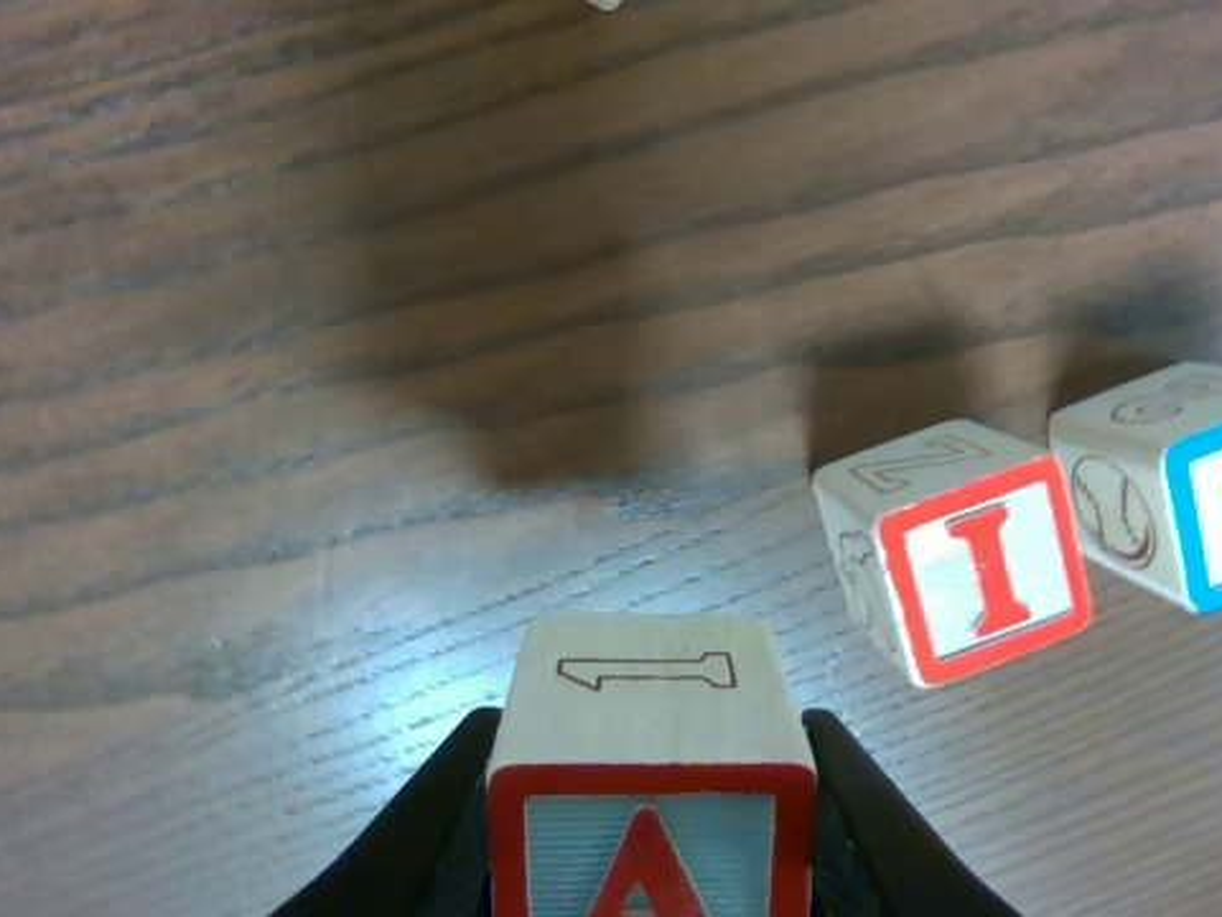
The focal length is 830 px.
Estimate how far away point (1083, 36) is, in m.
0.14
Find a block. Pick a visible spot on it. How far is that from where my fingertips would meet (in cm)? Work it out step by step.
Where the fingertips would meet: at (637, 753), depth: about 9.5 cm
Block: at (653, 785), depth: about 7.3 cm
Ahead = object depth - fingertip depth = 7.3 - 9.5 = -2.2 cm
Right of the fingertips: about 0.2 cm
Down from the fingertips: about -0.5 cm
Distance = sqrt(ahead^2 + right^2 + down^2) = sqrt((-2.2)^2 + 0.2^2 + (-0.5)^2) = 2.3 cm
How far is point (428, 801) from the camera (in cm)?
7.0
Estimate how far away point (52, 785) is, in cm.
14.3
